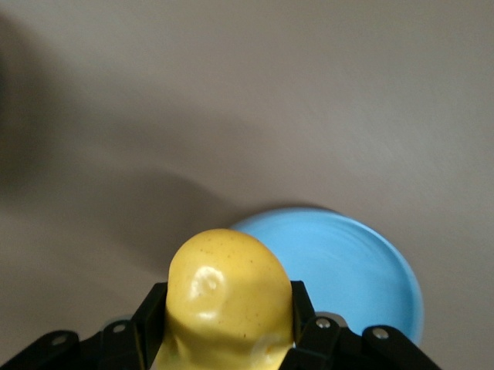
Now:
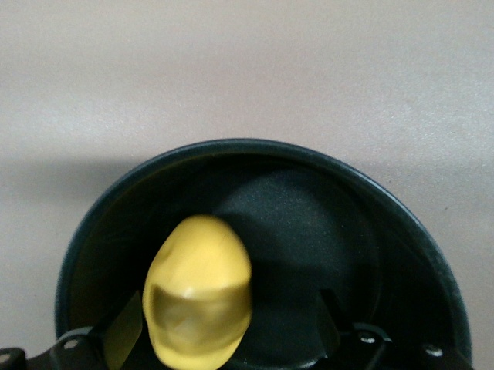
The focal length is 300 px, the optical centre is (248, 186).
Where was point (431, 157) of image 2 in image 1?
[59, 39]
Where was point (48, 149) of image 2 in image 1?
out of view
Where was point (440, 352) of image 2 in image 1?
on the gripper
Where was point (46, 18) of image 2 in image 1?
out of view
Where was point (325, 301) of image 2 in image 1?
on the gripper
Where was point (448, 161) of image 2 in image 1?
[70, 46]
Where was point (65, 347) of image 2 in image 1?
on the gripper
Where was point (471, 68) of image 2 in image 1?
out of view
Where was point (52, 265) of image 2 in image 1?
out of view
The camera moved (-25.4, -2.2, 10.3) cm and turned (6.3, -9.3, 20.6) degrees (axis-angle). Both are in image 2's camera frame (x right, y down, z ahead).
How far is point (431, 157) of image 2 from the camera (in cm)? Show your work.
Match in image 1: (59, 39)
Lens distortion: small
Without the rotation = (59, 39) rotated by (-6.3, 9.3, -20.6) degrees = (97, 146)
Disparity in x = 97 − 431 = -334 px
Pixels from centre = 97 − 248 = -151 px
Depth = (focal length × move right − pixels from centre × move ahead) ÷ disparity = (300 × (-25.4) − (-151) × 10.3) ÷ (-334) = (-7620 − (-1555.3)) ÷ (-334) = -6064.7 ÷ (-334) = 18.2 cm
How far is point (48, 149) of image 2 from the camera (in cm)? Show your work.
Match in image 1: out of view, so can't triangulate
Estimated depth ≈ 21.9 cm
